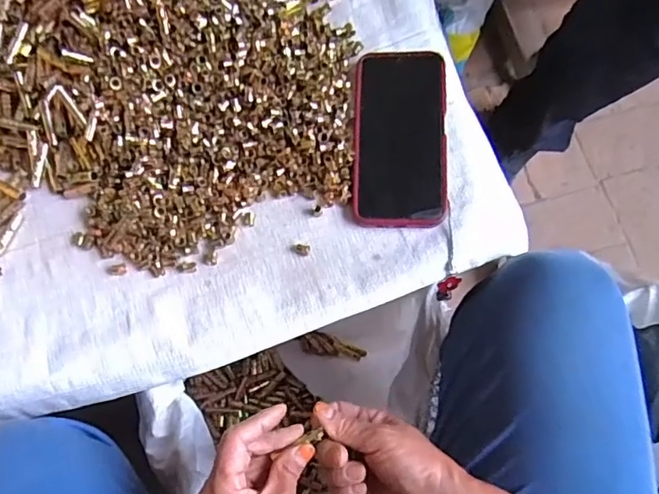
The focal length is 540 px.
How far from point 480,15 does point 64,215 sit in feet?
2.253

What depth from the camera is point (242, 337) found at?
17.36 inches

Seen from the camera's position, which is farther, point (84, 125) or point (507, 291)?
point (84, 125)

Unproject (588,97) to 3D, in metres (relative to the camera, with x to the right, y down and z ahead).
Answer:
(0.279, -0.159, 0.601)

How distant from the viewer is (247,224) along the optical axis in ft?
1.552

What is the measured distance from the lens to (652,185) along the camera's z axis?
91.3 centimetres

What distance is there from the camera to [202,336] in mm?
440

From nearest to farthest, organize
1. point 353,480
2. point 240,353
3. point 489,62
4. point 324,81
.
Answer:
point 353,480 < point 240,353 < point 324,81 < point 489,62

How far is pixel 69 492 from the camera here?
0.379 m

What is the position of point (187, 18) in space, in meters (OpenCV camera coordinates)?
(-0.120, -0.192, 0.471)

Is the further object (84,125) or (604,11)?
(604,11)

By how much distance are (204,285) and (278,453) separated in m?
0.155

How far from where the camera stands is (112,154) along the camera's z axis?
470 mm

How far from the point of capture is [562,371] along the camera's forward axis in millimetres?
392

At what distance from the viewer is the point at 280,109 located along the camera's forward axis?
480 millimetres

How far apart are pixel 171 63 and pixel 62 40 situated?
3.83 inches

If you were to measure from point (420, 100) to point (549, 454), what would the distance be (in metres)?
0.308

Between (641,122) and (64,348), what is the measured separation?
952 mm

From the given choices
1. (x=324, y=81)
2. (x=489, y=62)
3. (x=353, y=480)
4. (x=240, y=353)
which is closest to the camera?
(x=353, y=480)

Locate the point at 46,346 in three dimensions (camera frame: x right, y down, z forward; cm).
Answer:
(-23.4, 8.2, 43.9)

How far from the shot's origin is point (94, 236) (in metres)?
0.466

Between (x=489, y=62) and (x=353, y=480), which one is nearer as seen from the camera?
(x=353, y=480)

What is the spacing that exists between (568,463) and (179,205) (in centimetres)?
36.7
